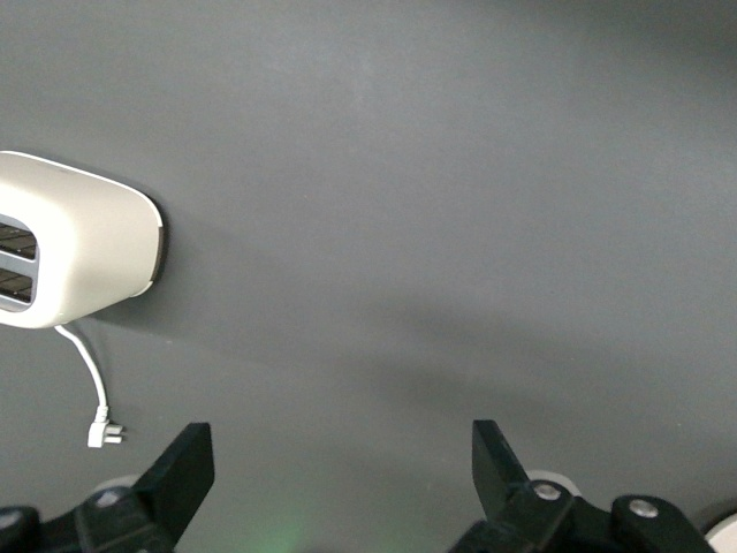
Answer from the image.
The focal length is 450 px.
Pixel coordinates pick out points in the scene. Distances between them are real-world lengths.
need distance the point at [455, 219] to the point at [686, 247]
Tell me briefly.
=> roughly 0.26 m
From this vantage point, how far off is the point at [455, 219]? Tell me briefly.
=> 0.51 m or so.
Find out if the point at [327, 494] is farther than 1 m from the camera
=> No
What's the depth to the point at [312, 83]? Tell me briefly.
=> Its depth is about 0.49 m.
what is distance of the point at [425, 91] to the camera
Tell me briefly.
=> It's about 0.48 m away.
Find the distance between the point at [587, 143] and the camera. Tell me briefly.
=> The camera is 0.48 m from the point at [587, 143].
